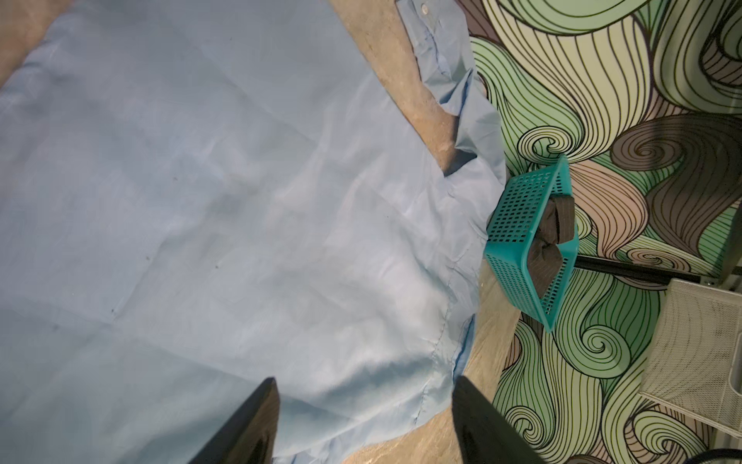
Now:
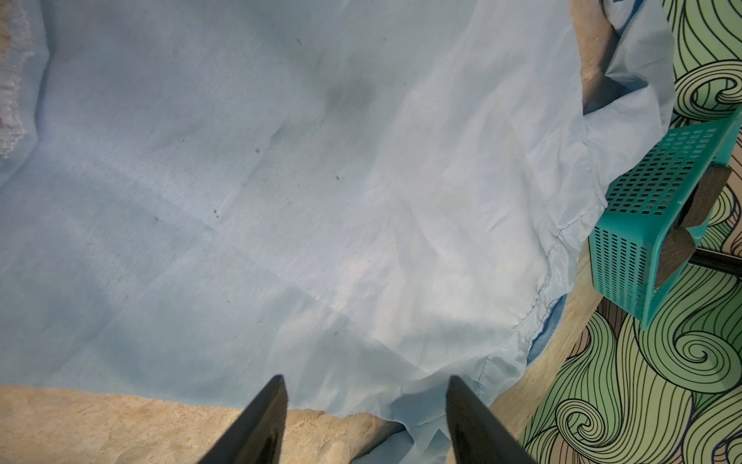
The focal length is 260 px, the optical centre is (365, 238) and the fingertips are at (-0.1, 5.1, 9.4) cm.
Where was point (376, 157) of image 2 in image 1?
[254, 244]
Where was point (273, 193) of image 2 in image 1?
[163, 287]
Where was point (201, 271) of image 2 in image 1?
[101, 362]
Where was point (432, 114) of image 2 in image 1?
[303, 204]
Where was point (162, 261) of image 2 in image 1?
[63, 360]
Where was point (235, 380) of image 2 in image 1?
[134, 461]
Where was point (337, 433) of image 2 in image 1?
out of view
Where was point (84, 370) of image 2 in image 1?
out of view
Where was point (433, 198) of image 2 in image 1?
[320, 263]
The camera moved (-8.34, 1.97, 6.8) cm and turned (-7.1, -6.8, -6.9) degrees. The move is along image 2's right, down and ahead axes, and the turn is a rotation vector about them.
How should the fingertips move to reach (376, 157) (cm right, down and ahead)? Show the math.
In image 1: (254, 244)
Lens distortion: small
Without the rotation = (254, 244) rotated by (7.1, 6.8, 6.9) degrees = (290, 201)
Disparity in x = 290 - 376 = -86 px
Pixels from centre = 290 - 365 = -75 px
Depth = (focal length · move right - pixels from centre · move ahead) / disparity = (260 · (-8.34) - (-75) · 6.8) / (-86) = (-2168.4 - (-510)) / (-86) = -1658.4 / (-86) = 19.3 cm
Right of the camera ≈ 0.8 cm
Down from the camera ≈ -5.6 cm
From the fingertips = (right, down, depth) - fingertips = (0.8, -5.6, 19.3) - (-0.1, 5.1, 9.4) = (0.9, -10.7, 9.9) cm
Would the fingertips close on that exact spot? no
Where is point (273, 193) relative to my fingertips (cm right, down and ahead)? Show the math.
In image 1: (163, 287)
Lens distortion: small
Without the rotation = (163, 287) rotated by (7.1, 6.8, 6.9) degrees = (208, 231)
Disparity in x = 208 - 273 = -65 px
Pixels from centre = 208 - 365 = -157 px
Depth = (focal length · move right - pixels from centre · move ahead) / disparity = (260 · (-8.34) - (-157) · 6.8) / (-65) = (-2168.4 - (-1067.6)) / (-65) = -1100.8 / (-65) = 16.9 cm
Right of the camera ≈ -6.0 cm
Down from the camera ≈ -2.7 cm
From the fingertips = (right, down, depth) - fingertips = (-6.0, -2.7, 16.9) - (-0.1, 5.1, 9.4) = (-5.9, -7.8, 7.5) cm
Would the fingertips close on that exact spot? no
